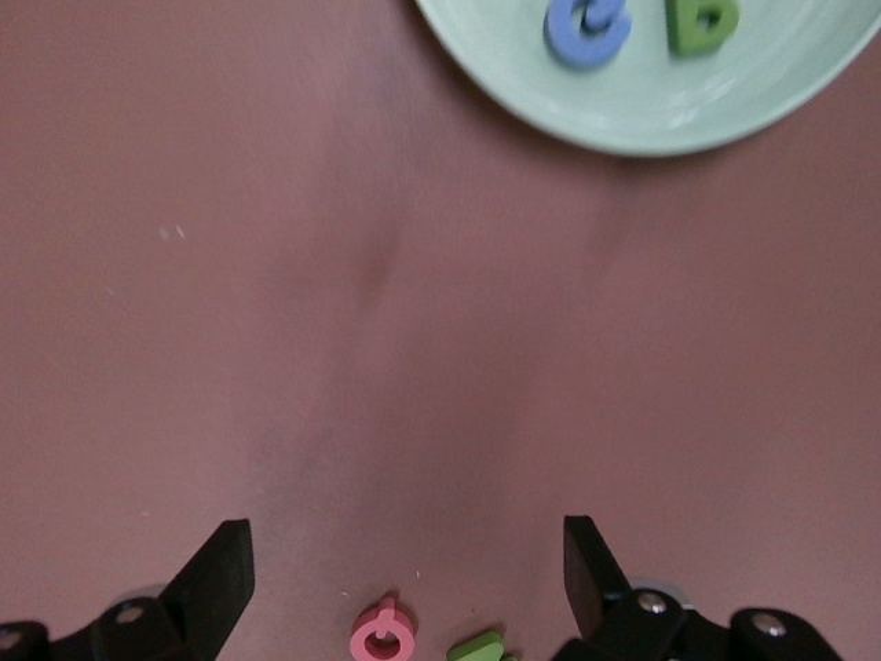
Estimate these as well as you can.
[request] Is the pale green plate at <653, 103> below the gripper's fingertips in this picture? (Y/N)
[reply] N
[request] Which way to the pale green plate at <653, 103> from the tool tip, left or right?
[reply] right
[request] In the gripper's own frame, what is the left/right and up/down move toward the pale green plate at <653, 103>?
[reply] 9.4 cm right; 14.4 cm up
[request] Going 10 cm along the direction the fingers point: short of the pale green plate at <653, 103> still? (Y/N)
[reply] N
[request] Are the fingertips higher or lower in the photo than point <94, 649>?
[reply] higher
